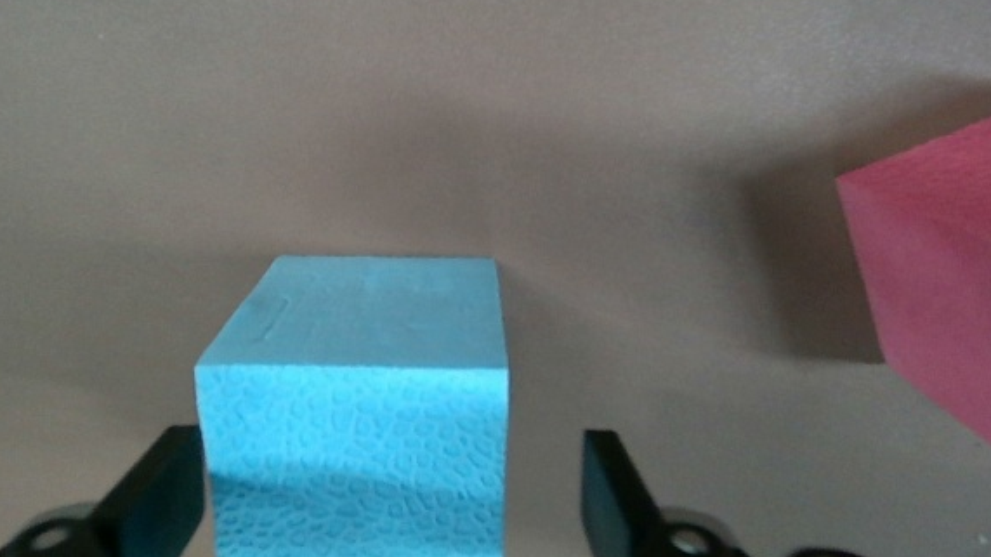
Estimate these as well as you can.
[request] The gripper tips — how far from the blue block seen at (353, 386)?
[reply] roughly 1.8 inches
